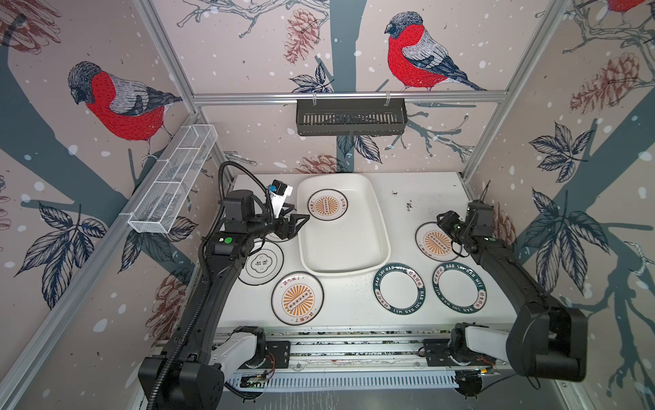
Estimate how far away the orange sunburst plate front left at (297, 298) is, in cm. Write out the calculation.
Edge pixels: (271, 298), (323, 298)
Physical size ~ 18.2 cm
Size in the image = 323 - 271 = 52 px
Focal length ~ 250 px
Depth = focal length * physical size / size in the image = 250 * 18.2 / 52 = 87.5 cm
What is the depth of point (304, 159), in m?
1.214
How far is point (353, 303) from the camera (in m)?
0.845
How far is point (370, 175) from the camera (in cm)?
127.0
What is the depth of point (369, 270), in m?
0.832
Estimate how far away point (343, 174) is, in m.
1.146
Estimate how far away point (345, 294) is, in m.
0.870
